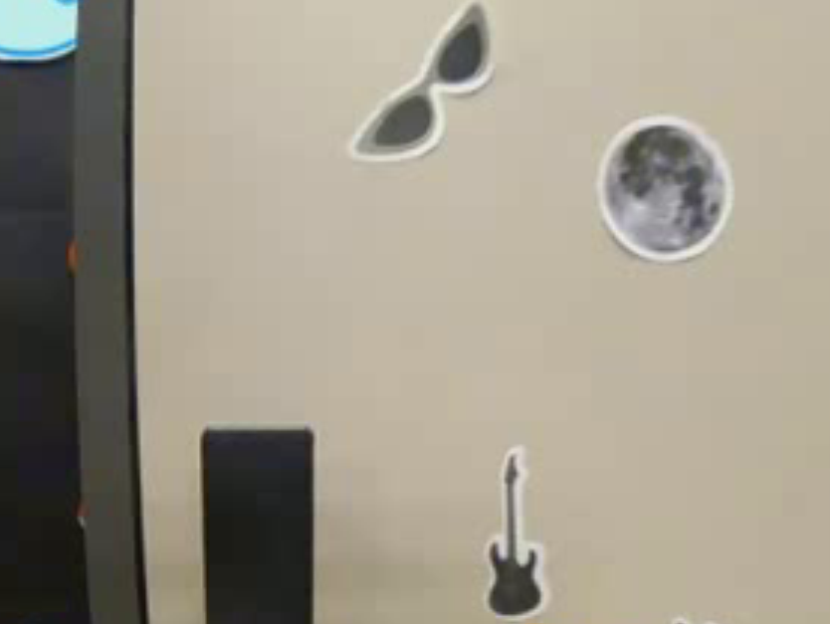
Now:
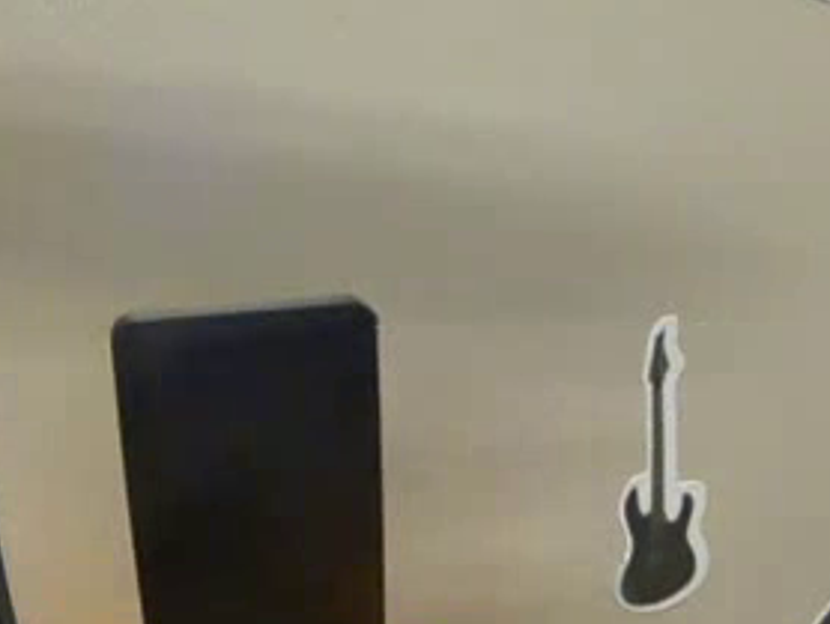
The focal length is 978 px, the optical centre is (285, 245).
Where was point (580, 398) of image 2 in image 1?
[473, 520]
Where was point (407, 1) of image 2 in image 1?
[385, 278]
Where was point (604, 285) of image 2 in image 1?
[492, 452]
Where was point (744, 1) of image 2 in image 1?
[605, 273]
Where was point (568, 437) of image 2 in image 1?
[464, 543]
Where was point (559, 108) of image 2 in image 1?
[473, 345]
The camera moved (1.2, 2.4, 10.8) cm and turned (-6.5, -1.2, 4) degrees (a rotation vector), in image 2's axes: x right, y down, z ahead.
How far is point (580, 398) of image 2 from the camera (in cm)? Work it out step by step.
In image 1: (473, 520)
Lens distortion: too large to triangulate
Depth ≈ 16.7 cm
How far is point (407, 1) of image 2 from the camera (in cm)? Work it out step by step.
In image 1: (385, 278)
Lens distortion: too large to triangulate
Depth ≈ 15.7 cm
